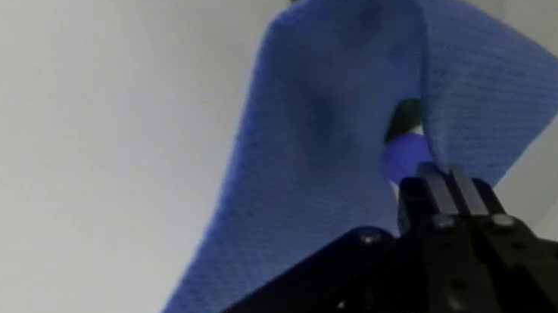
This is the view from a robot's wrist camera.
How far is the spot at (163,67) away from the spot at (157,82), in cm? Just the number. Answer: 0.7
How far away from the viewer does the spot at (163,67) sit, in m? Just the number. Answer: 0.264
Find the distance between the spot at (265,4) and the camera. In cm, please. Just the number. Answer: 27.6
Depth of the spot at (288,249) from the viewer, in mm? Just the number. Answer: 173
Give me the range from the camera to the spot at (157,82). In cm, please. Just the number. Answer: 26.5
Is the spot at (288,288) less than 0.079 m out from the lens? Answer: No.
